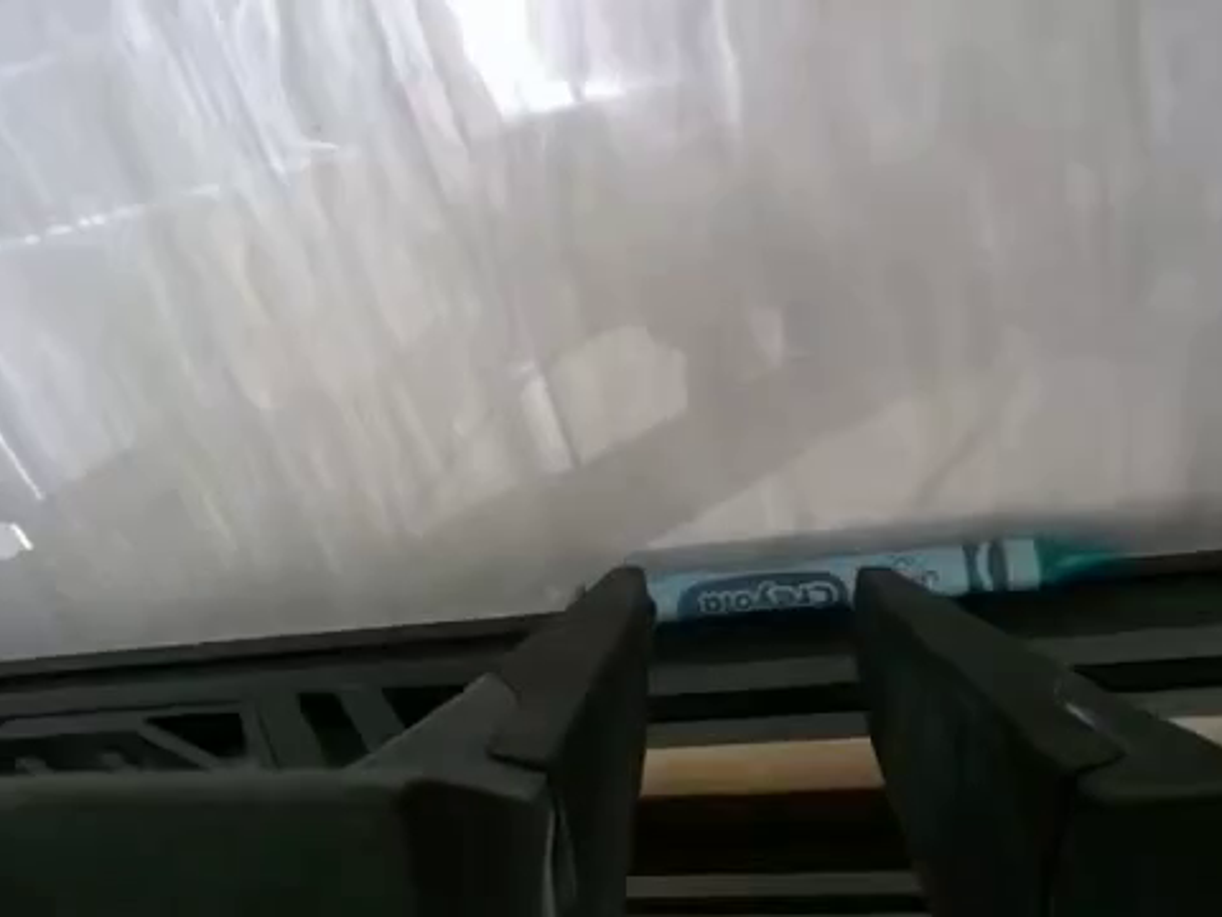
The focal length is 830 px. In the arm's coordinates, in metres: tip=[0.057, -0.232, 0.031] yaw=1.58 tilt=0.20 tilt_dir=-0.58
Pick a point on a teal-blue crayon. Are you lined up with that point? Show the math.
Teal-blue crayon: pixel (831, 582)
Where the gripper would land: (751, 603)
Offset right in the picture ≈ 0.010 m
Offset up in the picture ≈ 0.003 m
Picture right, in the arm's axes = (cos(yaw), sin(yaw)) = (cos(1.58), sin(1.58)) = (-0.009, 1.000)
Picture up, in the arm's axes = (-sin(yaw), cos(yaw)) = (-1.000, -0.009)
Move = offset right * picture right + offset up * picture up = 0.010 * (-0.009, 1.000) + 0.003 * (-1.000, -0.009) = (-0.003, 0.010) m
Target = tip + move = (0.057, -0.232) + (-0.003, 0.010) = (0.054, -0.222) m
Distance to move = sqrt((-0.003)^2 + 0.010^2) = 0.010 m
Lined up (within 0.02 m)? 0.010 < 0.02, so yes
